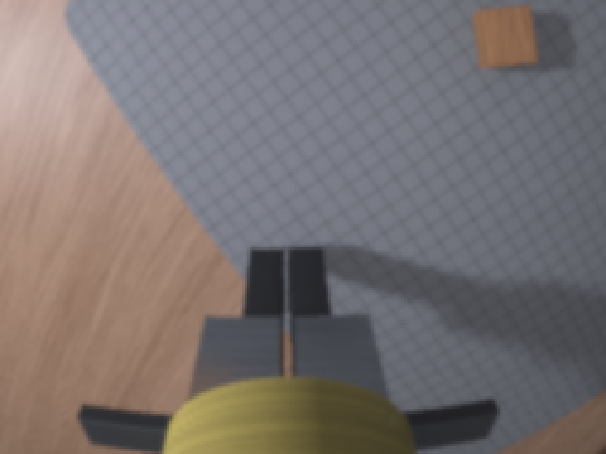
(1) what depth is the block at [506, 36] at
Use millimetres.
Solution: It's roughly 143 millimetres from the lens.
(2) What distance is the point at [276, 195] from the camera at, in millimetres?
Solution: I'd say 193 millimetres.
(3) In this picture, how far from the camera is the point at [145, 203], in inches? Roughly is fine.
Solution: 8 inches, roughly.
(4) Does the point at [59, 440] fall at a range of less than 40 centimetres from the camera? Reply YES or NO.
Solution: YES.
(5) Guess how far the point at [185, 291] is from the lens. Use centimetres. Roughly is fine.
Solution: Its depth is about 22 centimetres.
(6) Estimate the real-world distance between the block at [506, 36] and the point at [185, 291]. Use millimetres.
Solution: About 183 millimetres, straight-line.
